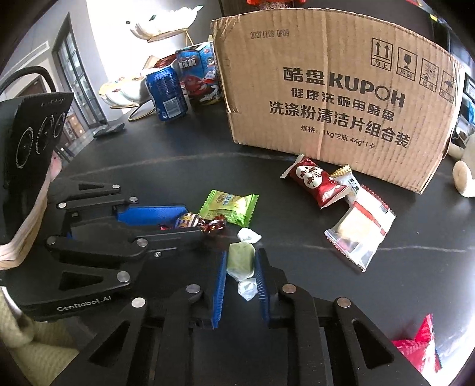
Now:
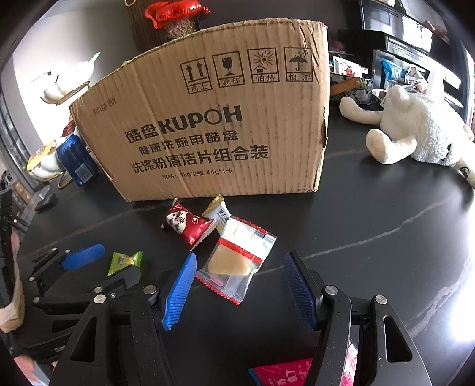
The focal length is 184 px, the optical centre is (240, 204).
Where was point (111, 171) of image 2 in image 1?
[237, 103]
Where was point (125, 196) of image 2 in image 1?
[236, 136]
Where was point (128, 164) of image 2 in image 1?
[267, 101]
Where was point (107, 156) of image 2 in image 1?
[242, 85]
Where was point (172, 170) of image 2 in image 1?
[317, 124]
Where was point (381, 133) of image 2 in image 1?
[466, 166]
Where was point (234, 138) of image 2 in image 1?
[390, 119]
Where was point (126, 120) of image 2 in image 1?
[293, 56]
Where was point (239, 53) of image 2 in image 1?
[417, 57]
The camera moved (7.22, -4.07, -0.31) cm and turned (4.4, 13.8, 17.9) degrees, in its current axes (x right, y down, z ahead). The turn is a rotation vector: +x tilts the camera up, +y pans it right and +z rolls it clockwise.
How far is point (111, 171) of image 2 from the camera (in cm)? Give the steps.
In image 1: (237, 103)
Lens distortion: too large to triangulate
Depth by eye: about 16.4 cm
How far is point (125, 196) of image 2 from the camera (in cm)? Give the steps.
In image 1: (236, 136)
Lens distortion: too large to triangulate
Depth by eye: about 19.8 cm
